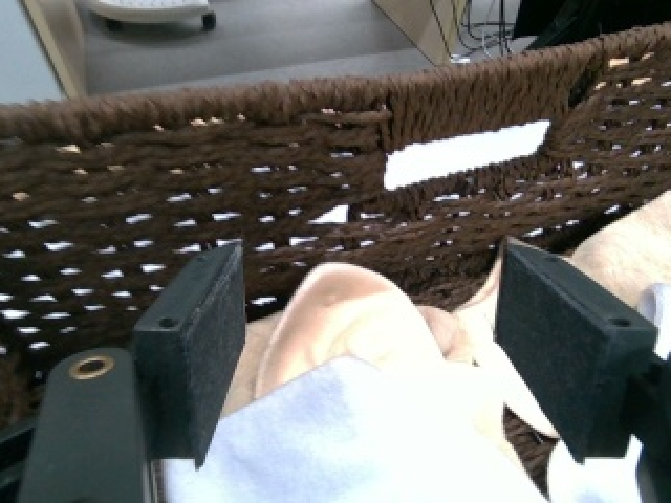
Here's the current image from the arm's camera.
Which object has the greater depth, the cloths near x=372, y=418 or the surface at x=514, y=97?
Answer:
surface at x=514, y=97
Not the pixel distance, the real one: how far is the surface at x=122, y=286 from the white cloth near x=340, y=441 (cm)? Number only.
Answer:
9.5
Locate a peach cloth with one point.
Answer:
x=353, y=313
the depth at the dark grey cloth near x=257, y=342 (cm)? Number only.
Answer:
Can't see any dark grey cloth.
